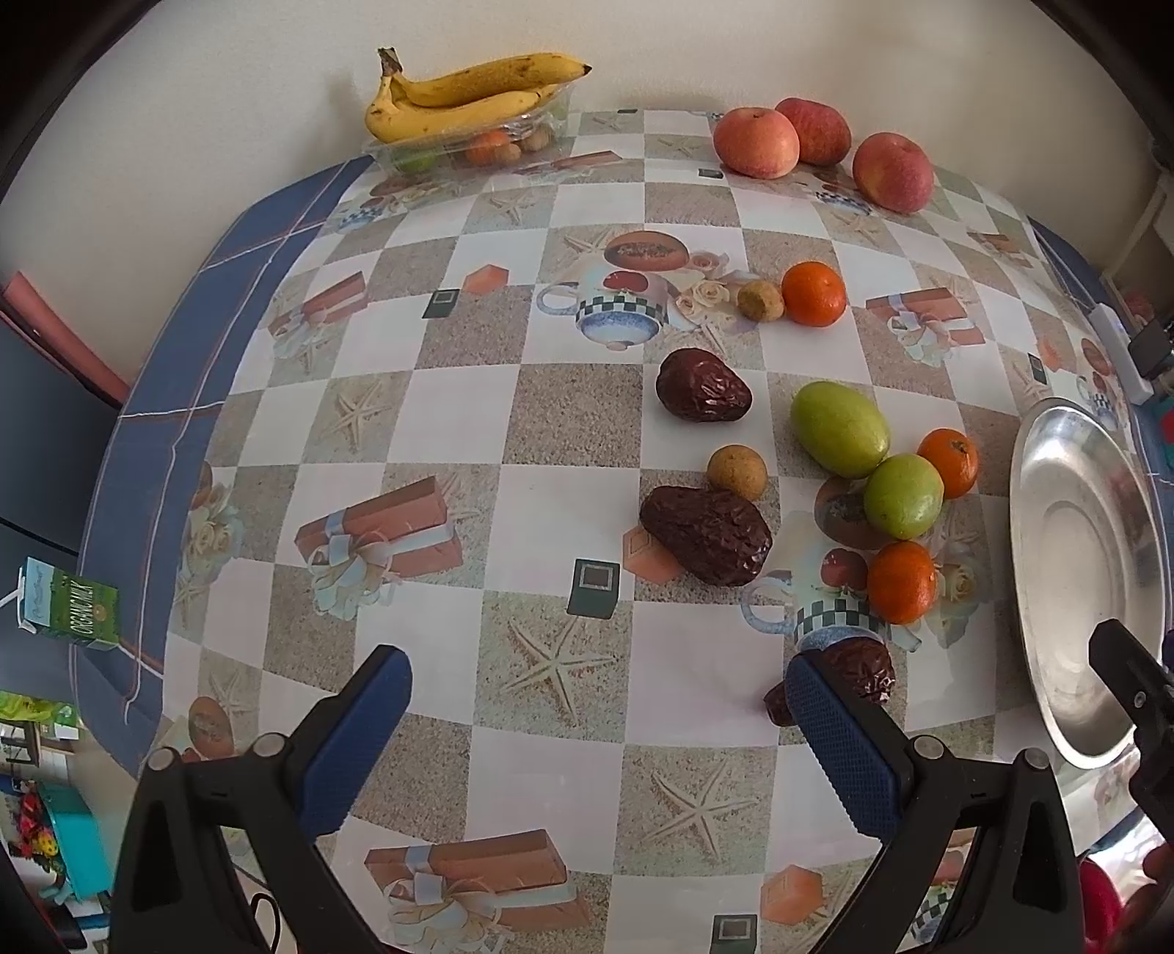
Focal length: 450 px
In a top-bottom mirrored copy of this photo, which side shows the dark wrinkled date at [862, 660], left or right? Right
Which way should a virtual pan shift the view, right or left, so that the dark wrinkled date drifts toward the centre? Right
